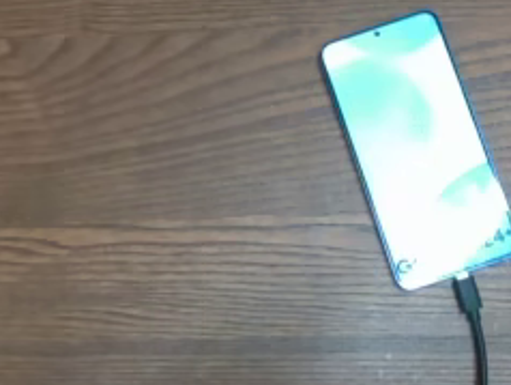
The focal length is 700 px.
**The phone — how wide is it in reality in inches? Answer in a sentence.**
It measures about 3 inches.

**Find the depth of the phone. (Unit: inches) Tell me briefly.**
Maybe 16 inches.

**Give the true size of the phone along its longest axis. (Unit: inches) Tell me briefly.**
Looks like 6 inches.

